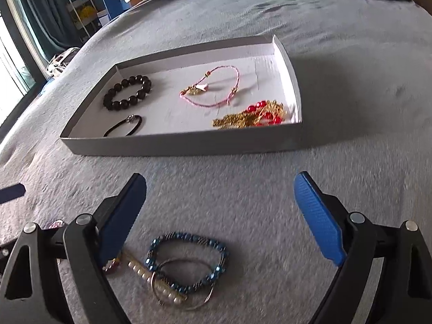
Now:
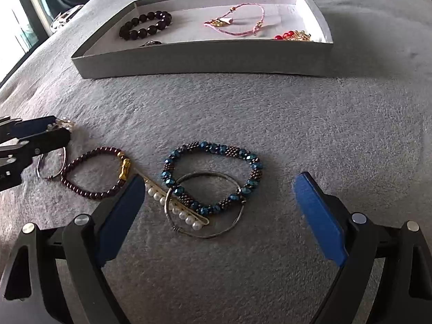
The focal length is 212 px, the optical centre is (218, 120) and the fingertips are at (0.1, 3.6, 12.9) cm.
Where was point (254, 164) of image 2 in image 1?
[222, 253]
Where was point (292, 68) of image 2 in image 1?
[263, 148]
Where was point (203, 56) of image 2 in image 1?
[175, 144]
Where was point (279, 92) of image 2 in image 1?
[249, 175]
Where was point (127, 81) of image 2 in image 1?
[112, 163]
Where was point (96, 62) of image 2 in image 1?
[82, 143]
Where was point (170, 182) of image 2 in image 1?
[153, 268]
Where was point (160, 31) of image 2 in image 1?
[141, 100]
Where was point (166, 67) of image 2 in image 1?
[145, 151]
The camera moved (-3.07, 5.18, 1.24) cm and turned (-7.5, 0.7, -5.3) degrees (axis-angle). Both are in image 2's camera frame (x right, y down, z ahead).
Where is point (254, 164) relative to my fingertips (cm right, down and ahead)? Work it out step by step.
Same point in image 1: (222, 253)
Lens distortion: too large to triangulate
Estimated depth ≈ 13.6 cm
Right of the camera = (x - centre x) · depth / focal length = (254 - 218) · 13.6 / 212 = 2.3 cm
Down from the camera = (y - centre y) · depth / focal length = (164 - 120) · 13.6 / 212 = 2.8 cm
From the fingertips = (right, down, depth) - fingertips = (2.3, 2.8, 13.6) - (0.1, 3.6, 12.9) = (2.2, -0.8, 0.7) cm
If I closed now, would that point be between the fingertips? maybe
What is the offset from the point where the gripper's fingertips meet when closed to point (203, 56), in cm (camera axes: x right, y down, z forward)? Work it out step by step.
Same point in image 1: (175, 144)
Lens distortion: small
Corrected for the turn = (175, 144) rotated by (7.5, -0.7, 5.3) degrees = (172, 112)
Shift in y = 112 - 56 = 56 px
Pixels from centre = 112 - 120 = -8 px
Depth = (focal length · move down - pixels from centre · move ahead) / shift = (212 · 5.18 - (-8) · 1.24) / 56 = (1098.16 - (-9.92)) / 56 = 1108.08 / 56 = 19.8 cm
Right of the camera ≈ -1.5 cm
Down from the camera ≈ -6.2 cm
From the fingertips = (right, down, depth) - fingertips = (-1.5, -6.2, 19.8) - (0.1, 3.6, 12.9) = (-1.6, -9.8, 6.9) cm
If I closed now, would that point be between the fingertips? no
